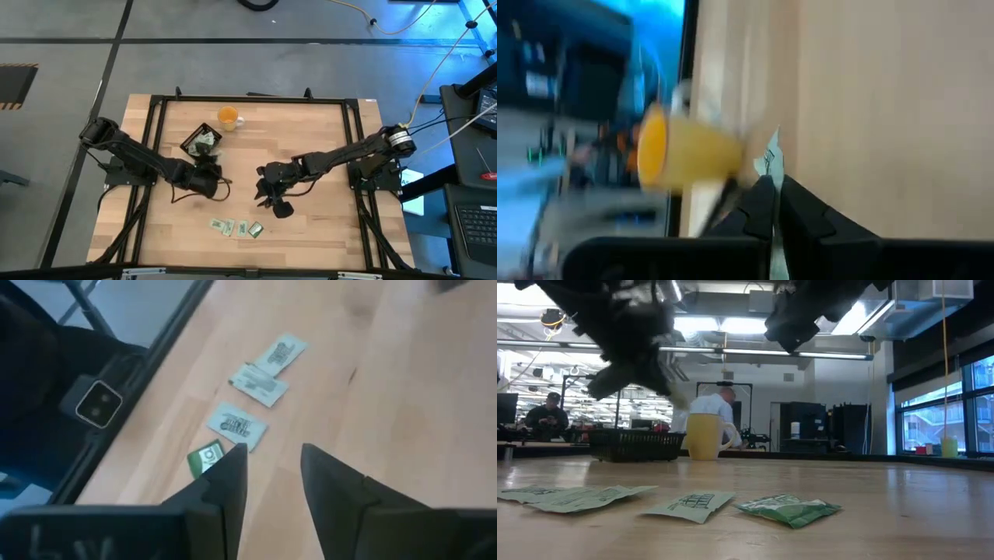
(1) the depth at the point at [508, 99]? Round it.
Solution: Approx. 2.09 meters.
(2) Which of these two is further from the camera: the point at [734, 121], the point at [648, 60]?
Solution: The point at [648, 60].
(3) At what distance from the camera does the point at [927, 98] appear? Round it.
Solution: Approx. 0.17 meters.
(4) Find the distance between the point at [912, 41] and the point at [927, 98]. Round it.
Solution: Approx. 0.04 meters.
